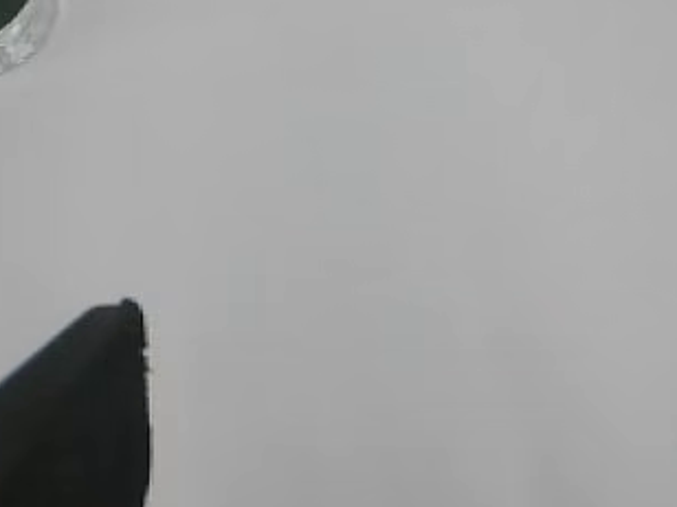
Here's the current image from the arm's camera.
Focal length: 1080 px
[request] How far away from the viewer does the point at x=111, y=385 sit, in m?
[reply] The camera is 0.110 meters from the point at x=111, y=385.
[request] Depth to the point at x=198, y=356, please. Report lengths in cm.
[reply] Close to 37.3 centimeters.
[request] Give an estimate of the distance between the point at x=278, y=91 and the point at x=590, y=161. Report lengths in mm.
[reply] ~127 millimeters
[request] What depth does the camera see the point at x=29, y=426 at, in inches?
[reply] I'd estimate 3.7 inches.
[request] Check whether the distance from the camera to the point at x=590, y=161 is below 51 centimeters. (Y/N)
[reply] Y.
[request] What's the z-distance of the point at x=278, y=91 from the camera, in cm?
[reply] 43.1 centimeters from the camera.
